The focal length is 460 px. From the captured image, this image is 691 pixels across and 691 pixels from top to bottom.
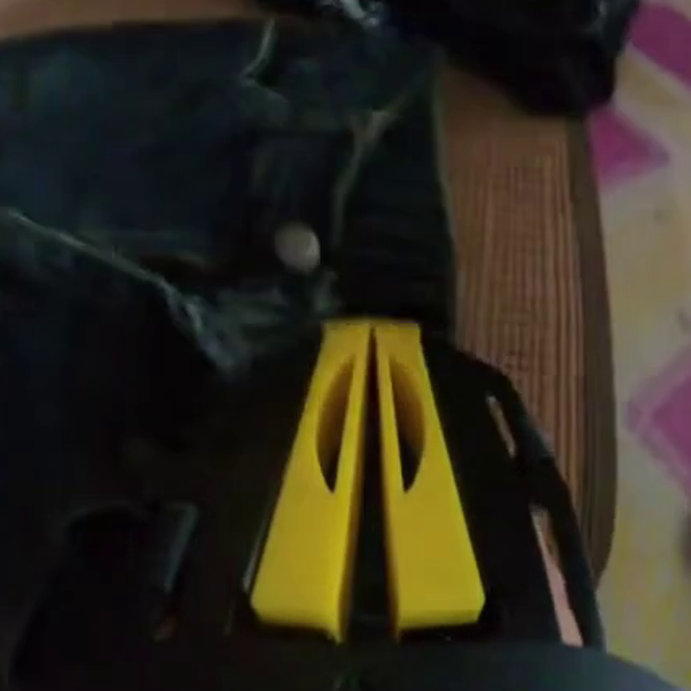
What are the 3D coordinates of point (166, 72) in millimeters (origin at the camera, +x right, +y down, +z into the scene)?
(-131, -193, 285)

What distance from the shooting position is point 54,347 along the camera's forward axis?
0.195m

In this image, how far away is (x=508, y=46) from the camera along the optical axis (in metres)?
0.270

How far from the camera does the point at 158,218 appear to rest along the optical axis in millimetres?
230

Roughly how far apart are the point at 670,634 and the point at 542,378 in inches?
5.74

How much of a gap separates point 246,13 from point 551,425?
1.283ft

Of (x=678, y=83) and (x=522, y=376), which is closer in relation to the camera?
(x=522, y=376)

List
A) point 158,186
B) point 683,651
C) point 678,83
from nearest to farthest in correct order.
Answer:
point 683,651 → point 158,186 → point 678,83

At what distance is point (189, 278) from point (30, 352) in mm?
87

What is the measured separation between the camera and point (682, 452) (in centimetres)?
19.7

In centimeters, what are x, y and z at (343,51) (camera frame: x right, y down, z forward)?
(-0.4, -19.9, 27.7)

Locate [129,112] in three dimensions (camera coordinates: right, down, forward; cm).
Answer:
(-14.7, -15.3, 26.9)

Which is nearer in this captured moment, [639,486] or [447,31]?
[639,486]

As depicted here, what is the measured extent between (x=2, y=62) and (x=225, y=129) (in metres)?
0.322

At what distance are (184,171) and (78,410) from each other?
14.0 cm

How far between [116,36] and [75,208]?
210mm

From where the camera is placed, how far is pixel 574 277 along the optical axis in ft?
0.773

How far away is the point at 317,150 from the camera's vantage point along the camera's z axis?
0.238 m

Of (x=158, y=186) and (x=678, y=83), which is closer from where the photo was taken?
(x=158, y=186)

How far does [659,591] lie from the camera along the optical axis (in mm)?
171

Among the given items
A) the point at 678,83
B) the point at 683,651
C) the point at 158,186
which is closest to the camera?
the point at 683,651

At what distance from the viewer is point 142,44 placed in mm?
309

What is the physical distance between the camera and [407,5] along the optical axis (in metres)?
0.299
